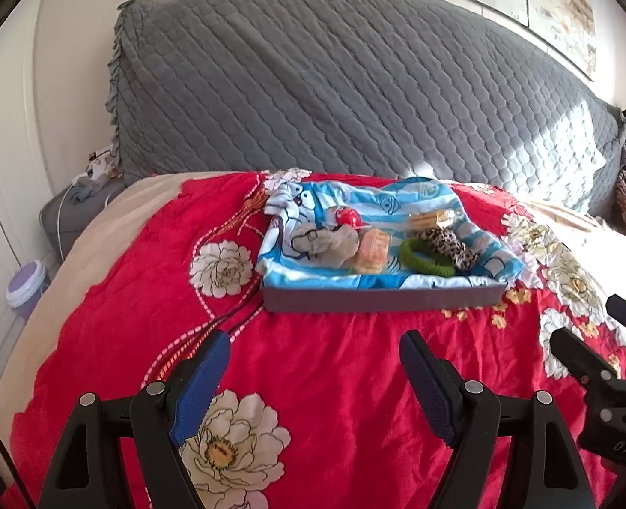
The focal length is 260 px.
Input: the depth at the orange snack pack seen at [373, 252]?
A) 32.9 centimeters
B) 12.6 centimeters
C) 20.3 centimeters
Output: A
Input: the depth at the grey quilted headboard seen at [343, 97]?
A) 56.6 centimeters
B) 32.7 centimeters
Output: A
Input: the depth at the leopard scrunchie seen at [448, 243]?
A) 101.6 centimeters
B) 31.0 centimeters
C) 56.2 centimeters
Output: B
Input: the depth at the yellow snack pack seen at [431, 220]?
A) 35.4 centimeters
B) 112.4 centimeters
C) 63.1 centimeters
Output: A
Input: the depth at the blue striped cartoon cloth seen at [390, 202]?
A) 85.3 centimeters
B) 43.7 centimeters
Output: B
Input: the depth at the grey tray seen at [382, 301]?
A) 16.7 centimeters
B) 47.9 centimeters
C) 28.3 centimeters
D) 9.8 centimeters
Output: C
